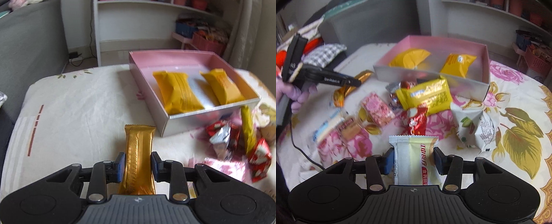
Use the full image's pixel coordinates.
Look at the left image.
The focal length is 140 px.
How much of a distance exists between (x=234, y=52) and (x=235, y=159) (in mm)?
827

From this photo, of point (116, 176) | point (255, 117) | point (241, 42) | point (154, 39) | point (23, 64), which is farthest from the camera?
point (154, 39)

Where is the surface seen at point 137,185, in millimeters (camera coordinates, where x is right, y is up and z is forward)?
(0, -68, 120)

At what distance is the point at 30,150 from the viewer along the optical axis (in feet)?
0.565

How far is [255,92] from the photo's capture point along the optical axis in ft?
0.794

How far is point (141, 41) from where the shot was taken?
1.090 metres

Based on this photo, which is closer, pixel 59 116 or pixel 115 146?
pixel 115 146

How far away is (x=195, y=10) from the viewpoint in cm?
77.4

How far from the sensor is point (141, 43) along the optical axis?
1105 millimetres

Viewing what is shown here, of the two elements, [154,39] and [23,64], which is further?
[154,39]

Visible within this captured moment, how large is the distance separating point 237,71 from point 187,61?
0.740 feet

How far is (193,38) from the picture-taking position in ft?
2.974

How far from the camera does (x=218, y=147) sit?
17.6cm

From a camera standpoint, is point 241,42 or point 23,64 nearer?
point 23,64

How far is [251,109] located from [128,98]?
0.273m

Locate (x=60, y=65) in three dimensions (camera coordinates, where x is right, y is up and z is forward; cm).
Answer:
(-46.3, 28.9, 74.4)

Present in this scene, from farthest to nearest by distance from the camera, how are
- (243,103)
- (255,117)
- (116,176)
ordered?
1. (255,117)
2. (243,103)
3. (116,176)

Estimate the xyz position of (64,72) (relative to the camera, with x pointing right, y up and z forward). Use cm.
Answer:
(-47.5, 26.3, 82.2)

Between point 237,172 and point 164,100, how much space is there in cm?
15.6

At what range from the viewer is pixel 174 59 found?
13.15 inches

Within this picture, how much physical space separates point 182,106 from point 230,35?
859 millimetres

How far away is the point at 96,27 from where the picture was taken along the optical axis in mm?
594
